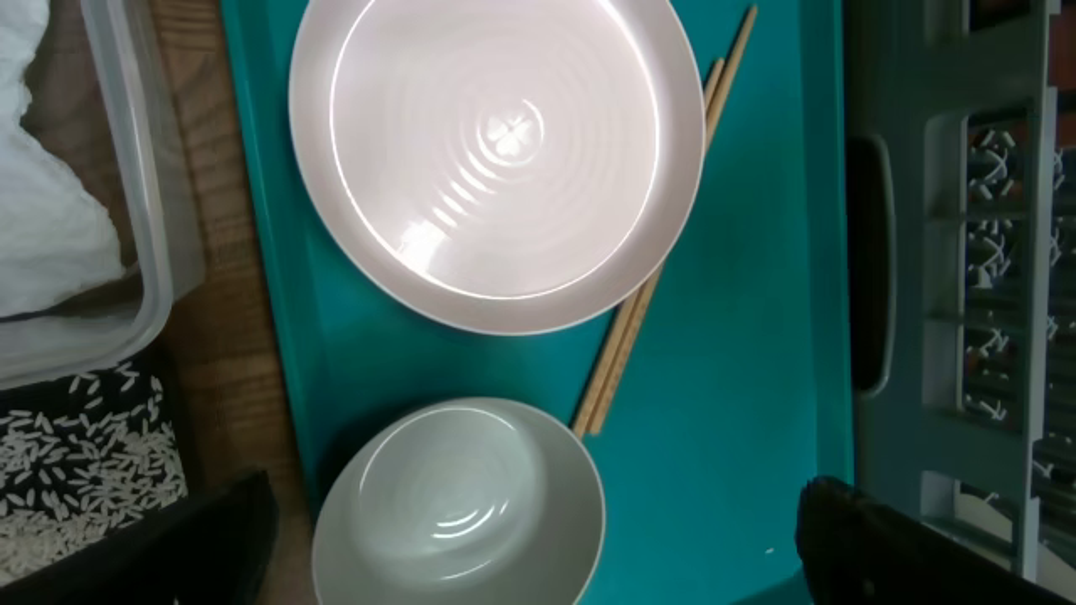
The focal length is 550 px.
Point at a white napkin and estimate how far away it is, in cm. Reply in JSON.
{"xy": [58, 232], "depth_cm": 19.8}
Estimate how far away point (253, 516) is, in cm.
8.8
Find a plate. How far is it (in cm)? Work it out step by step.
Location: (498, 123)
Opposite edges: (300, 167), (700, 167)
Apparent span = 700 − 300 = 400 px
True span ≈ 18.4 cm
Distance = focal length × true span / apparent span = 550 × 18.4 / 400 = 25.3 cm
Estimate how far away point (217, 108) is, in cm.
22.0
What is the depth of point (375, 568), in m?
0.251
